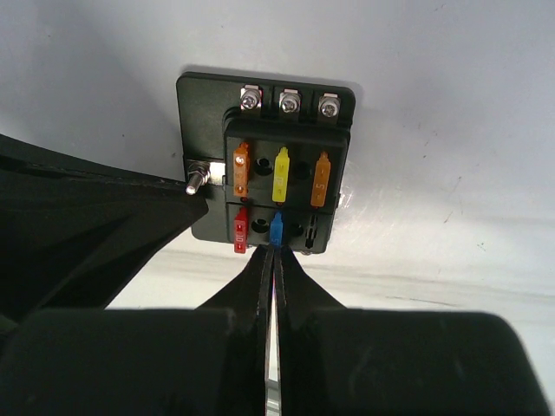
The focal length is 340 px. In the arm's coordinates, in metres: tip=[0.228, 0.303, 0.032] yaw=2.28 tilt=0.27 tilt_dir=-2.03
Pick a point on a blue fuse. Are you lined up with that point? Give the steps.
Blue fuse: at (276, 225)
Spot straight below the gripper: (269, 240)
Gap right in the picture ~ 0.005 m
Gap up in the picture ~ 0.015 m
Picture right, in the arm's axes = (cos(yaw), sin(yaw)) = (cos(2.28), sin(2.28)) = (-0.651, 0.759)
Picture up, in the arm's axes = (-sin(yaw), cos(yaw)) = (-0.759, -0.651)
Move = gap right * picture right + gap up * picture up = 0.005 * (-0.651, 0.759) + 0.015 * (-0.759, -0.651) = (-0.015, -0.006) m
Target = tip + move = (0.228, 0.303) + (-0.015, -0.006) = (0.213, 0.297) m
Length of the move = sqrt((-0.015)**2 + (-0.006)**2) = 0.016 m
Lined up (within 0.02 m)? 0.016 < 0.02, so yes
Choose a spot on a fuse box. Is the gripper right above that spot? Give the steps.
Fuse box: at (266, 140)
Spot straight below the gripper: (269, 240)
Gap right in the picture ~ 0.000 m
Gap up in the picture ~ 0.049 m
Picture right, in the arm's axes = (cos(yaw), sin(yaw)) = (cos(2.28), sin(2.28)) = (-0.651, 0.759)
Picture up, in the arm's axes = (-sin(yaw), cos(yaw)) = (-0.759, -0.651)
Move = gap right * picture right + gap up * picture up = 0.000 * (-0.651, 0.759) + 0.049 * (-0.759, -0.651) = (-0.037, -0.032) m
Target = tip + move = (0.228, 0.303) + (-0.037, -0.032) = (0.191, 0.271) m
Length of the move = sqrt((-0.037)**2 + (-0.032)**2) = 0.049 m
Lined up (within 0.02 m)? 0.049 >= 0.02, so no
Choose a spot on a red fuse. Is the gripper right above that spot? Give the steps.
Red fuse: at (241, 220)
Spot straight below the gripper: (269, 240)
Gap right in the picture ~ -0.010 m
Gap up in the picture ~ 0.016 m
Picture right, in the arm's axes = (cos(yaw), sin(yaw)) = (cos(2.28), sin(2.28)) = (-0.651, 0.759)
Picture up, in the arm's axes = (-sin(yaw), cos(yaw)) = (-0.759, -0.651)
Move = gap right * picture right + gap up * picture up = -0.010 * (-0.651, 0.759) + 0.016 * (-0.759, -0.651) = (-0.006, -0.018) m
Target = tip + move = (0.228, 0.303) + (-0.006, -0.018) = (0.222, 0.285) m
Length of the move = sqrt((-0.006)**2 + (-0.018)**2) = 0.019 m
Lined up (within 0.02 m)? 0.019 < 0.02, so yes
